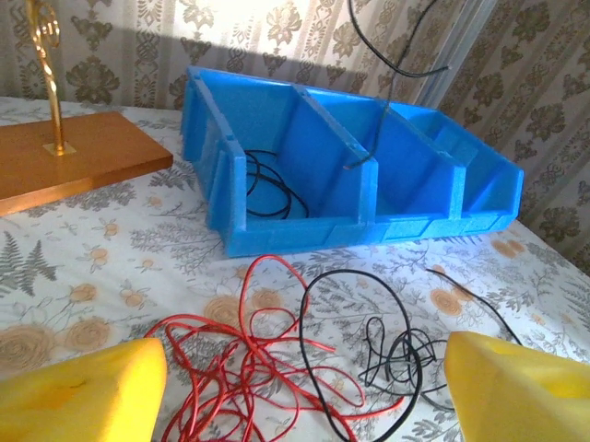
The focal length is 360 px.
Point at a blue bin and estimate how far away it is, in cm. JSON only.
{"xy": [277, 236], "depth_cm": 34.4}
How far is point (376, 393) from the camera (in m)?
0.301
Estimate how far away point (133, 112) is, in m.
0.528
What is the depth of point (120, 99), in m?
0.553
